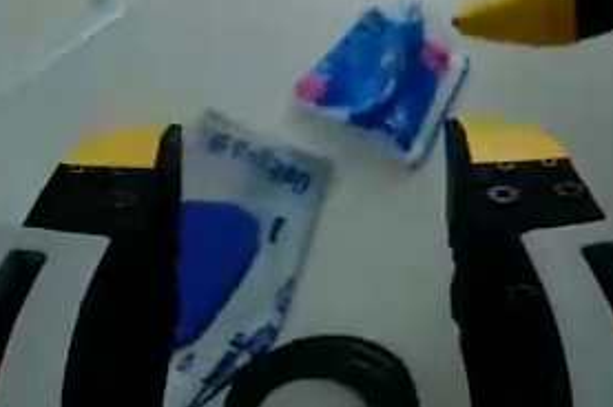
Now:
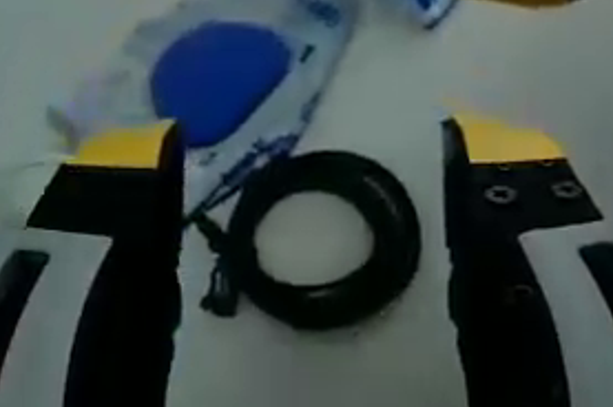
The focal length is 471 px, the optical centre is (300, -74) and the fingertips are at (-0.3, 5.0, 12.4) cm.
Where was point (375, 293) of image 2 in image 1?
out of view
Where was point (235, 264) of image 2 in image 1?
out of view
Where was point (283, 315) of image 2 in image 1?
out of view
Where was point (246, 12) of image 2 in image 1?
[201, 187]
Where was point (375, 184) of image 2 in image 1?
[366, 364]
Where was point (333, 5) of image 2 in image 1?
[298, 168]
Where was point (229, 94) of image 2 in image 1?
[197, 283]
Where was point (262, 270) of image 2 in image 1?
out of view
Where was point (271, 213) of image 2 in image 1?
out of view
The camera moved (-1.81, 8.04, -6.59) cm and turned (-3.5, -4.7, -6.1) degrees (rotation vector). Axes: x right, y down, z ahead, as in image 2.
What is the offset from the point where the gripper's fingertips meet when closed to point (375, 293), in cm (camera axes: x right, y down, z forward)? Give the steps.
In image 1: out of view, so can't triangulate
Depth by eye ≈ 19.0 cm
Right of the camera ≈ 3.9 cm
Down from the camera ≈ 19.3 cm
Offset = (right, down, depth) − fingertips = (3.9, 19.3, 19.0) − (-0.3, 5.0, 12.4) = (4.2, 14.3, 6.6) cm
Between the fingers? no
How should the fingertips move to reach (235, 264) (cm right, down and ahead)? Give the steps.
In image 1: out of view, so can't triangulate
Depth by eye ≈ 19.8 cm
Right of the camera ≈ -3.4 cm
Down from the camera ≈ 17.7 cm
Offset = (right, down, depth) − fingertips = (-3.4, 17.7, 19.8) − (-0.3, 5.0, 12.4) = (-3.1, 12.7, 7.4) cm
Between the fingers? no
